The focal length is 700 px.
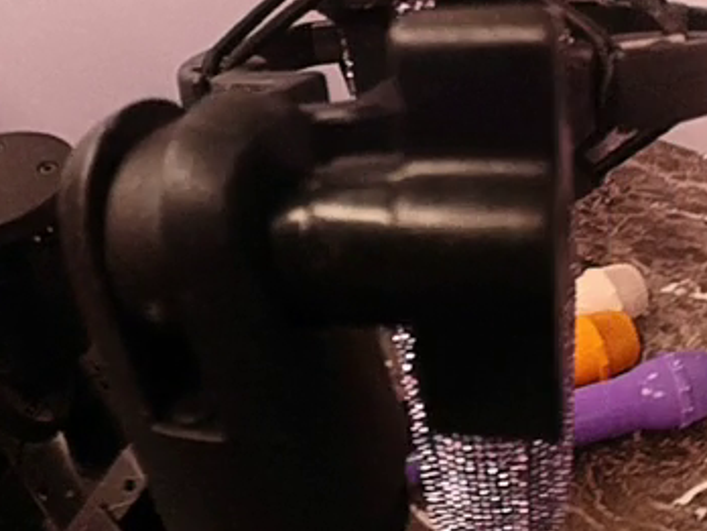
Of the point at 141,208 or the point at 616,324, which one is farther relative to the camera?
the point at 616,324

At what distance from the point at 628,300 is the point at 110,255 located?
1.512 feet

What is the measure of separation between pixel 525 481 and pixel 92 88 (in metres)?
0.534

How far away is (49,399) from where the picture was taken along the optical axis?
0.679 feet

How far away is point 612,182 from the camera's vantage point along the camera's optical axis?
68.1 cm

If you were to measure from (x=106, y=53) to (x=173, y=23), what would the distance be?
0.065m

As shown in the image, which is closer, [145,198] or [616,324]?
[145,198]

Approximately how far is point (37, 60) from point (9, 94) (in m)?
0.037

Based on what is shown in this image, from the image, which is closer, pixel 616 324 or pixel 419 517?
pixel 419 517

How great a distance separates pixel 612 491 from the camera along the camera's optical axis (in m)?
0.366

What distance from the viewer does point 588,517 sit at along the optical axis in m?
0.354

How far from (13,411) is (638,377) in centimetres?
33.3

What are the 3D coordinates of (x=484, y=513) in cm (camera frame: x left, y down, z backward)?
(-2.9, 5.6, -14.8)

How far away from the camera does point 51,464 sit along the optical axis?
0.669 feet

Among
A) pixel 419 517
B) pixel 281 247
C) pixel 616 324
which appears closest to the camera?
pixel 281 247

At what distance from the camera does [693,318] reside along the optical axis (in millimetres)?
477

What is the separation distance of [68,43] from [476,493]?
53.1cm

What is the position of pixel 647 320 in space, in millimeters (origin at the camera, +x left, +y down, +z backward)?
(-219, 40, -487)

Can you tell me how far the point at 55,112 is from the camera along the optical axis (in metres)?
0.552

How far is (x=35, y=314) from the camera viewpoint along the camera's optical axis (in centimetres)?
19.0

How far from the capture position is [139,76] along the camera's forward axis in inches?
22.83

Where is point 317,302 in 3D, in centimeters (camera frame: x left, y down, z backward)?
(0.2, 0.2, -4.7)

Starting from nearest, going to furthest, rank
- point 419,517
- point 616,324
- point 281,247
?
point 281,247, point 419,517, point 616,324
